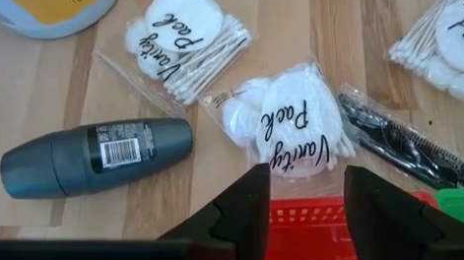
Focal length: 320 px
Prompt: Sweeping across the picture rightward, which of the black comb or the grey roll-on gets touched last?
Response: The black comb

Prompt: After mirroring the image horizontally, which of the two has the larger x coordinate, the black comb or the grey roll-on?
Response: The grey roll-on

